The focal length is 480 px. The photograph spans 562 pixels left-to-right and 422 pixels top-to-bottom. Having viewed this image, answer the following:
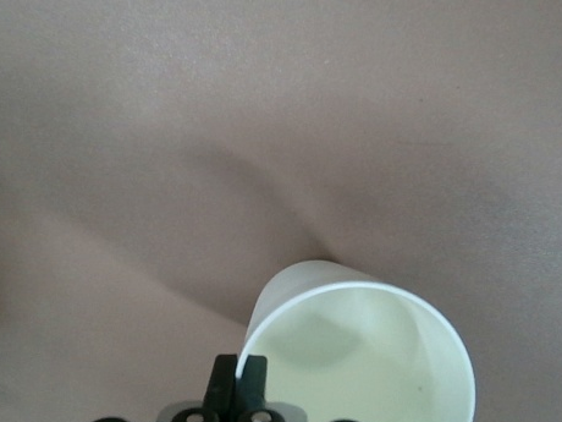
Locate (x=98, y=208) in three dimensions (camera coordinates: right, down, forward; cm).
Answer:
(-9.2, -0.1, 23.5)

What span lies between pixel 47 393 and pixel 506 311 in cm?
25.1

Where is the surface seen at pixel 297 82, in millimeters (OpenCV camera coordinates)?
(7, -59, 218)

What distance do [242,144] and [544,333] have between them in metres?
0.18

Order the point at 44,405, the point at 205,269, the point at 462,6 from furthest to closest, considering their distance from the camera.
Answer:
the point at 44,405 → the point at 205,269 → the point at 462,6

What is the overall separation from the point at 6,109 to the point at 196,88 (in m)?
0.09

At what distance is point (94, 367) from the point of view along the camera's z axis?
25.4 cm

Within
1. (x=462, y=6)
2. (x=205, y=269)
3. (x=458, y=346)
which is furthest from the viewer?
(x=205, y=269)

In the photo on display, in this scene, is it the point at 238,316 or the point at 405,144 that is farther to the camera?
the point at 238,316

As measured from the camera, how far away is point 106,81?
0.725ft

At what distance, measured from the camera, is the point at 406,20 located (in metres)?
0.21

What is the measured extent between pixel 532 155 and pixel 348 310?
0.11 m

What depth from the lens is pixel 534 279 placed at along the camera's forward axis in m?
0.23

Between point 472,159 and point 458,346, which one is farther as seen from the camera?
point 472,159

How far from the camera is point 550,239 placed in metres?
0.23

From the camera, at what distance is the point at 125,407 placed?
0.851 ft

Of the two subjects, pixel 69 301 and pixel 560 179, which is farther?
pixel 69 301

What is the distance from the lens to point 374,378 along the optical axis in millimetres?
208

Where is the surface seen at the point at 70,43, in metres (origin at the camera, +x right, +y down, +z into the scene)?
(-0.098, -0.078, 0.218)

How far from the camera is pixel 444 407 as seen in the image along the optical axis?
16.2 centimetres

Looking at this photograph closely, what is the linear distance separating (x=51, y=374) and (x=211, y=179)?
144 mm

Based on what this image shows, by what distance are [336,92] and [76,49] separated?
0.402 ft

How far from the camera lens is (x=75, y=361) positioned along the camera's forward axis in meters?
0.25
